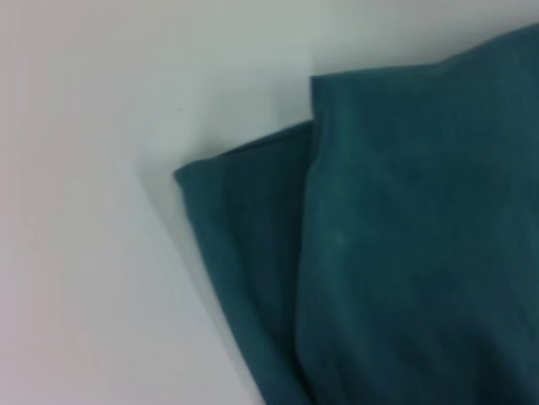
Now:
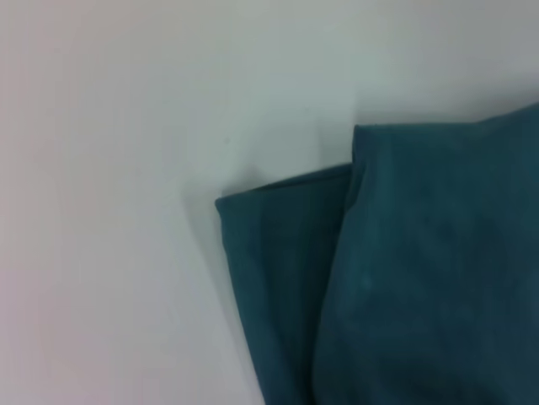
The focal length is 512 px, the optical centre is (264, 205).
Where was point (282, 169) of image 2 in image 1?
[241, 134]
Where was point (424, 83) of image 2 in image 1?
[379, 32]
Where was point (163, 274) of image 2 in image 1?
[127, 255]
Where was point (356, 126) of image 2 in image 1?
[312, 78]
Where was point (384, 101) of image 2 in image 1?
[339, 54]
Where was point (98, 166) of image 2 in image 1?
[45, 150]
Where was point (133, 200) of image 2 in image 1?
[86, 181]
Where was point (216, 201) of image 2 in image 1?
[175, 172]
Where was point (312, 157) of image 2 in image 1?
[270, 119]
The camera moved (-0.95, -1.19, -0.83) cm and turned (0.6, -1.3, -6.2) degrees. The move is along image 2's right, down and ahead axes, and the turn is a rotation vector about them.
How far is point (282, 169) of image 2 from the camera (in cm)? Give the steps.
Match in image 1: (241, 134)
Lens distortion: small
Without the rotation = (241, 134) rotated by (-0.6, 1.3, 6.2) degrees = (260, 138)
Shift in y = 138 − 169 = -31 px
Pixels from centre = 138 − 205 = -67 px
Depth = (focal length × move down − pixels from centre × move ahead) ÷ shift = (512 × (-1.19) − (-67) × (-0.83)) ÷ (-31) = (-609.28 − 55.61) ÷ (-31) = -664.89 ÷ (-31) = 21.4 cm
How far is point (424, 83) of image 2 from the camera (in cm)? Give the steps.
Match in image 1: (379, 32)
Lens distortion: small
Without the rotation = (379, 32) rotated by (-0.6, 1.3, 6.2) degrees = (409, 51)
Shift in y = 51 − 83 = -32 px
Pixels from centre = 51 − 205 = -154 px
Depth = (focal length × move down − pixels from centre × move ahead) ÷ shift = (512 × (-1.19) − (-154) × (-0.83)) ÷ (-32) = (-609.28 − 127.82) ÷ (-32) = -737.1 ÷ (-32) = 23.0 cm
